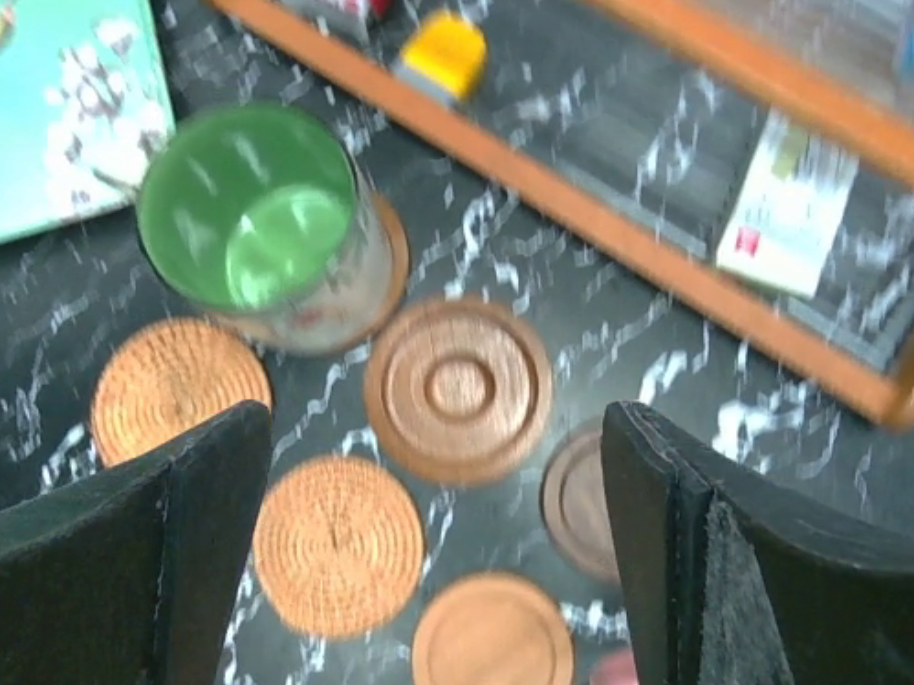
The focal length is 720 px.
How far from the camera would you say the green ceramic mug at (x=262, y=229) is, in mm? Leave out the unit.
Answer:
419
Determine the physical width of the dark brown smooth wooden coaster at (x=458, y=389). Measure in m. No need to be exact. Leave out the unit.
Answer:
0.11
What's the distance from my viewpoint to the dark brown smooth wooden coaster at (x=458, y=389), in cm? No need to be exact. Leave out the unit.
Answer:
42
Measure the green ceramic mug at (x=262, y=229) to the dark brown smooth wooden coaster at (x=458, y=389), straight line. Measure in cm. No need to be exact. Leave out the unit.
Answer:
15
